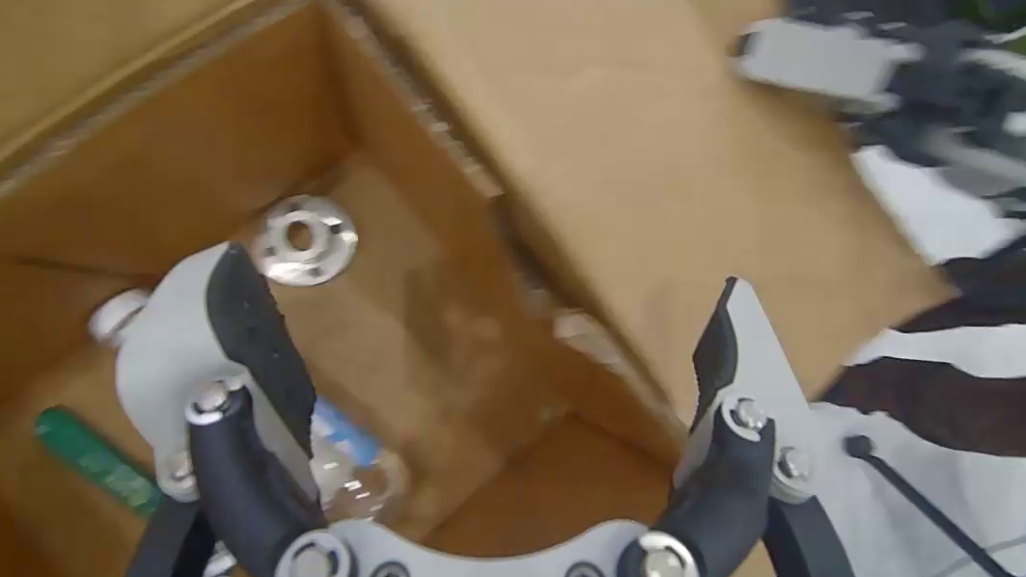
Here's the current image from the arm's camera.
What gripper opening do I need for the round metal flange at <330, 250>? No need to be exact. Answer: 2 inches.
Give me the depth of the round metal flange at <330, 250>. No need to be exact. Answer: 11 inches.
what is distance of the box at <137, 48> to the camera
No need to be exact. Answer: 5 inches.
